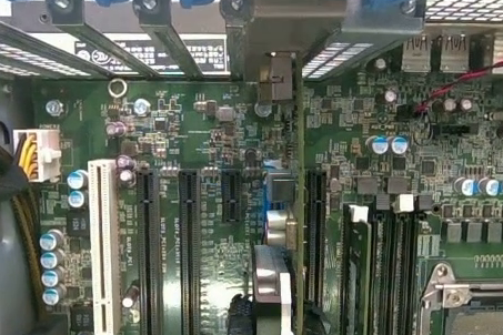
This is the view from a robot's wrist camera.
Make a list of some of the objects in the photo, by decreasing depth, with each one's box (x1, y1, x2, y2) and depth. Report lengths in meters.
silver cylindrical capacitor: [477, 177, 500, 196]; 0.213 m
black PCI express slot: [304, 170, 326, 306]; 0.213 m
black PCI express slot: [221, 169, 243, 223]; 0.213 m
silver cylindrical capacitor: [122, 282, 140, 308]; 0.212 m
silver cylindrical capacitor: [42, 284, 67, 306]; 0.211 m
silver cylindrical capacitor: [41, 267, 64, 287]; 0.211 m
silver cylindrical capacitor: [40, 248, 64, 270]; 0.210 m
silver cylindrical capacitor: [39, 229, 64, 251]; 0.210 m
silver cylindrical capacitor: [67, 170, 88, 190]; 0.206 m

